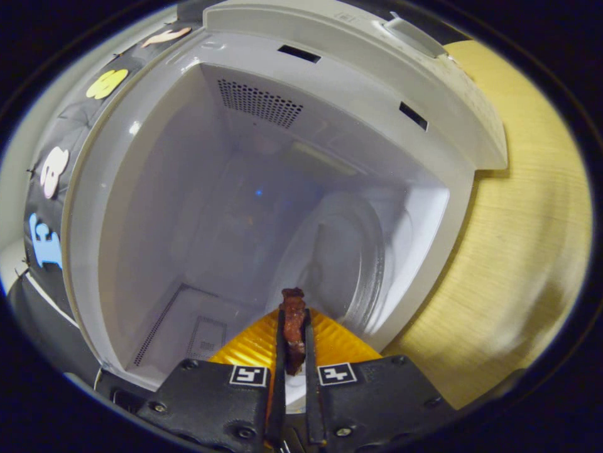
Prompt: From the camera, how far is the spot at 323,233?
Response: About 27.2 cm from the camera.

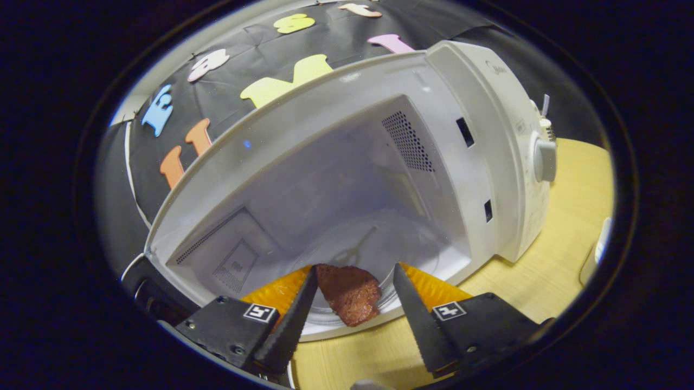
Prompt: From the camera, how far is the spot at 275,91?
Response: About 44.7 cm from the camera.

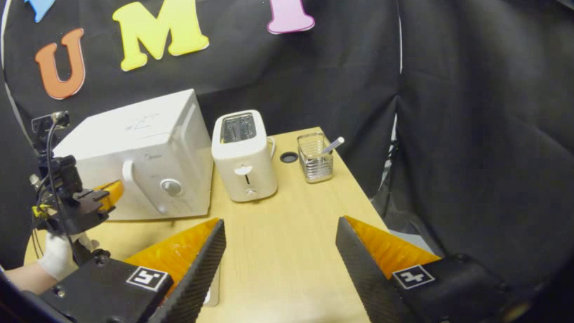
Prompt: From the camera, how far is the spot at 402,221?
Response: About 109.4 cm from the camera.

